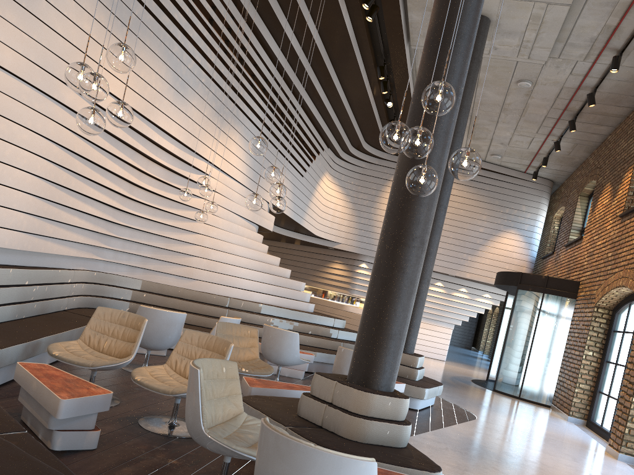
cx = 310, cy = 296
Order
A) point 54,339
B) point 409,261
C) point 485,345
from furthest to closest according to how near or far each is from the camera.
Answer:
point 485,345 → point 54,339 → point 409,261

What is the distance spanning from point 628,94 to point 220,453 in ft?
34.4

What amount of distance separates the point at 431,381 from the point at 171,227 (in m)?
4.64

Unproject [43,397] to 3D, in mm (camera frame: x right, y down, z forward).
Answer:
(-1678, 639, 3431)

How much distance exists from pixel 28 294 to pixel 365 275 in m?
12.2

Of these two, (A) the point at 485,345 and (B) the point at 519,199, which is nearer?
(B) the point at 519,199

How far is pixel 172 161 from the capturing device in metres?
7.48

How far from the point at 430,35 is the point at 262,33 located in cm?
554

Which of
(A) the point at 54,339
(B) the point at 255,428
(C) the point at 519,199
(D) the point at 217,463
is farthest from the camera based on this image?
(C) the point at 519,199

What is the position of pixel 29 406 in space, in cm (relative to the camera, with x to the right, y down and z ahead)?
(-188, 74, 365)

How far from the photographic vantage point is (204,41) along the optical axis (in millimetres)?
7477

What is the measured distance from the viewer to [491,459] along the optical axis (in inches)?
229

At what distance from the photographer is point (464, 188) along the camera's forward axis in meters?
16.3

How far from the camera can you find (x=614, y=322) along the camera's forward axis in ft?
32.6

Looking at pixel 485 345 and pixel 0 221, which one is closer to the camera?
pixel 0 221

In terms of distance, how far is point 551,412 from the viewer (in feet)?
36.2

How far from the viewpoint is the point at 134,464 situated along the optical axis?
11.4 ft

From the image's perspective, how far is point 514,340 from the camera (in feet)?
40.1

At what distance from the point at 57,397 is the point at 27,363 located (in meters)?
0.81

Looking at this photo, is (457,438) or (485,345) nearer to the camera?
(457,438)

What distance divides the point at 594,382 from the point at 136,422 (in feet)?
29.0

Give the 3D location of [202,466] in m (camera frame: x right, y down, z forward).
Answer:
(-0.74, 1.16, 3.71)

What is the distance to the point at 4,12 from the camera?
430 centimetres
